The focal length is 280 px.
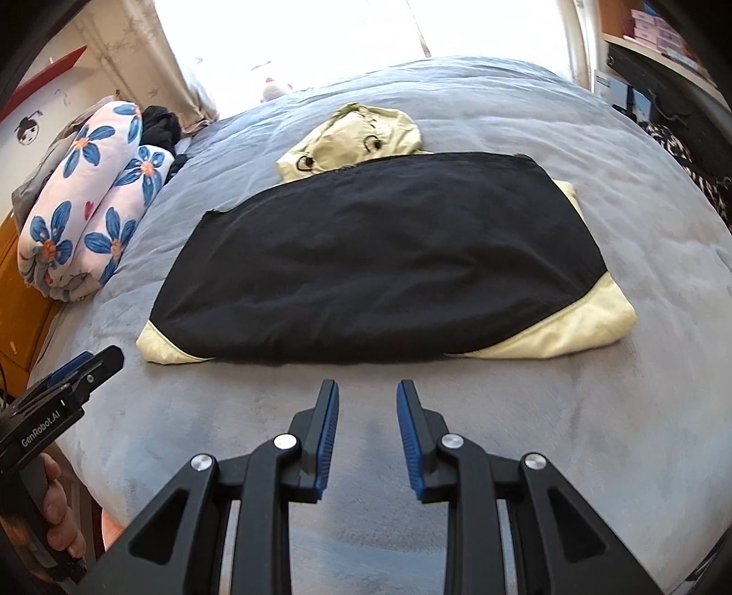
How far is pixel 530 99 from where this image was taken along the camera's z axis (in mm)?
420

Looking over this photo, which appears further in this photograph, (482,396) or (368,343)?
(368,343)

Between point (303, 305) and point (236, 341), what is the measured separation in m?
0.08

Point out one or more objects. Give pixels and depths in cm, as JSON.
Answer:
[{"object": "hood", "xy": [357, 137], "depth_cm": 39.6}]

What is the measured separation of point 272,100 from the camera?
2.929 feet

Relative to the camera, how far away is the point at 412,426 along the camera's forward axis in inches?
3.38

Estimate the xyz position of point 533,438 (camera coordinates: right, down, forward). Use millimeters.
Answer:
(115, 85, 157)

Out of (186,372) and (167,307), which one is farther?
(167,307)

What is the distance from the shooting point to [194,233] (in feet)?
1.34

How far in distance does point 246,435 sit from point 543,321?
26.2cm

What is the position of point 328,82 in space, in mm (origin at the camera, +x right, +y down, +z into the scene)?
(-159, -963, 855)

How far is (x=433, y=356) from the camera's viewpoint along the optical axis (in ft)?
0.69

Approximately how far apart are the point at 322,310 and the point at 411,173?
21.1 cm

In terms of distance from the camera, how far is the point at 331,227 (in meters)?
0.30

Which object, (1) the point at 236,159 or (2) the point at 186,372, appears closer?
(2) the point at 186,372

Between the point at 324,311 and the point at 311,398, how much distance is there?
0.239 feet

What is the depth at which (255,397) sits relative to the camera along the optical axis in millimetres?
229

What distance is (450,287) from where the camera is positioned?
0.22 metres
